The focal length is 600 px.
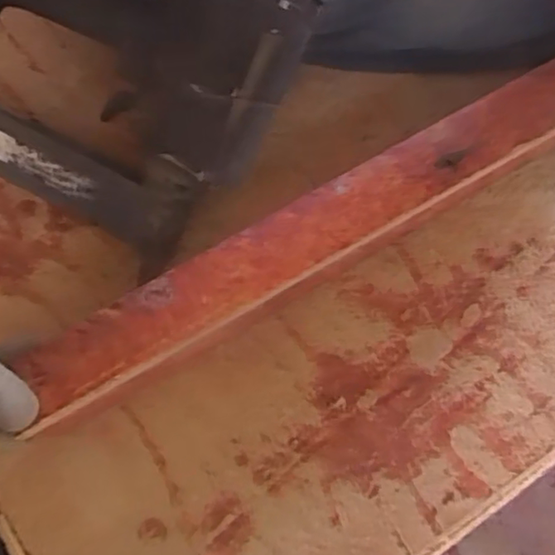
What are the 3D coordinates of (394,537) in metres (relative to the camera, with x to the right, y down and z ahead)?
(0.081, 0.176, 0.418)

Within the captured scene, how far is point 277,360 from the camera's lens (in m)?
0.448

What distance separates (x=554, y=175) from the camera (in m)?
0.462

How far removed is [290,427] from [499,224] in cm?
22.0

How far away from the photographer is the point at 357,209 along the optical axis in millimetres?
399

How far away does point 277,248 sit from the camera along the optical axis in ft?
1.307

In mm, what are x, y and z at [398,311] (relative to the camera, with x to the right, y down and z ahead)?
(92, 25, 446)

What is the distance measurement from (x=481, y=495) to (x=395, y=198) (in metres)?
0.215

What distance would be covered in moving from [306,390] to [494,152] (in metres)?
0.216

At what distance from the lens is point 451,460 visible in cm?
42.4

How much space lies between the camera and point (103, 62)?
0.494 m

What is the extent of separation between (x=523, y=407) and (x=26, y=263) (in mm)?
387

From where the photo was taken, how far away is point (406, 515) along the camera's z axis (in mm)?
420

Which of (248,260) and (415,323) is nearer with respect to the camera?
(248,260)

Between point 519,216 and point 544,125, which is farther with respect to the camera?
point 519,216

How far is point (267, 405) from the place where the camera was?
0.442 m

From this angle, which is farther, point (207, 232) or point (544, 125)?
point (207, 232)

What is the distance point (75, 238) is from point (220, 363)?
14.9cm

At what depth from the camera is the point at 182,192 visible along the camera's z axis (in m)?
0.419

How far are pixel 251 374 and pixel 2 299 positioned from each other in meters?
0.196

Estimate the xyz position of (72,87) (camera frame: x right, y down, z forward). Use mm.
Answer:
(-167, -157, 496)
